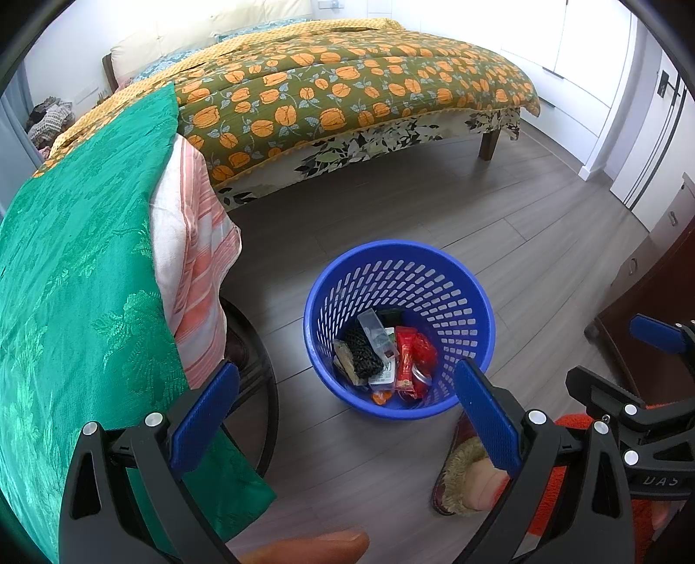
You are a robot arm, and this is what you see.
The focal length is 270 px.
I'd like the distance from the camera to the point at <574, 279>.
24.8 inches
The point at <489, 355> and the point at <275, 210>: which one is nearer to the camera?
The point at <489, 355>
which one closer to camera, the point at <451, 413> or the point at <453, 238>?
The point at <451, 413>
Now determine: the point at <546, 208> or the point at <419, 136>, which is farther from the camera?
The point at <546, 208>
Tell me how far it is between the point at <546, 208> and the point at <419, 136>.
23.9 inches
